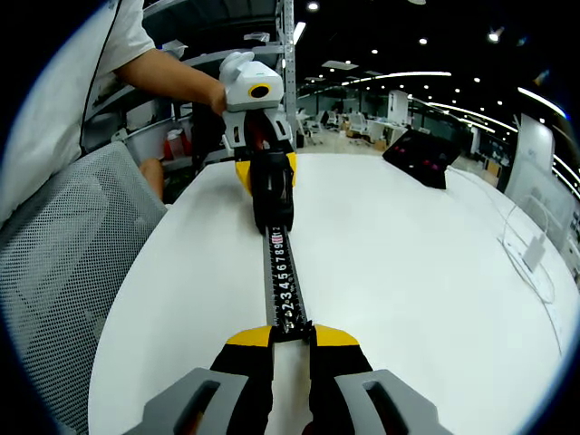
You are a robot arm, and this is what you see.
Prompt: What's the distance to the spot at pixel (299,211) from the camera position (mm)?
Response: It's roughly 260 mm from the lens.

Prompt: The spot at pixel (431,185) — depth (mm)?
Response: The depth is 350 mm.

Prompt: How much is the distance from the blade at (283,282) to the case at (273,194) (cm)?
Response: ~9.2 cm

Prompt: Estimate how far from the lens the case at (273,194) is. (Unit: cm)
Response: It's 19.4 cm away.

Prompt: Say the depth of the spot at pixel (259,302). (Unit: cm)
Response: Looks like 14.7 cm.

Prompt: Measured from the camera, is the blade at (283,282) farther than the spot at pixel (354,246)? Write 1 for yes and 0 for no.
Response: 0

